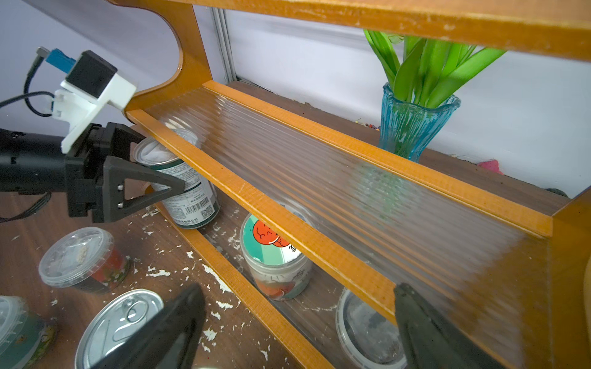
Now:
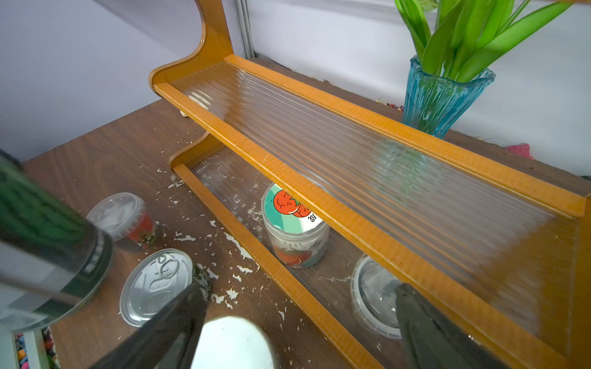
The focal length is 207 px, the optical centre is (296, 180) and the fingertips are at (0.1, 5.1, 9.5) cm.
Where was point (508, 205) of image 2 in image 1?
[481, 226]
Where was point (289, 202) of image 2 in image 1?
[269, 231]
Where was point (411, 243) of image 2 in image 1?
[392, 273]
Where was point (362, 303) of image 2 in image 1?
[347, 338]
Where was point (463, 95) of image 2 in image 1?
[433, 120]
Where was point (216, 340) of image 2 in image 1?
out of view
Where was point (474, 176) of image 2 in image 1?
[449, 198]
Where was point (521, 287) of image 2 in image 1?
[500, 314]
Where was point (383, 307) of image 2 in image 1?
[369, 340]
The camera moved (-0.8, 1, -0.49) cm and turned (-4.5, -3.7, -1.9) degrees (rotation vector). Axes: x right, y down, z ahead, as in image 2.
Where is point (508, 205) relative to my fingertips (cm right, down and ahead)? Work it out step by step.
Match in image 1: (481, 226)
Lens distortion: small, but non-square pixels can throw off triangulation
Depth: about 16.7 cm
Right of the camera = (x - centre x) * depth / focal length = (508 - 296) * 16.7 / 207 = 17.1 cm
Down from the camera = (y - centre y) * depth / focal length = (205 - 180) * 16.7 / 207 = 2.0 cm
Offset = (right, down, depth) - fingertips = (17.1, 2.0, 16.7) - (0.1, 5.1, 9.5) = (17.0, -3.1, 7.2) cm
Between the fingers? no
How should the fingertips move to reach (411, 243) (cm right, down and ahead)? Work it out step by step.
Match in image 1: (392, 273)
Lens distortion: small, but non-square pixels can throw off triangulation
Depth: about 15.3 cm
Right of the camera: about 8.5 cm
Down from the camera: about 4.4 cm
Offset = (right, down, depth) - fingertips = (8.5, 4.4, 15.3) - (0.1, 5.1, 9.5) = (8.4, -0.7, 5.8) cm
Between the fingers? no
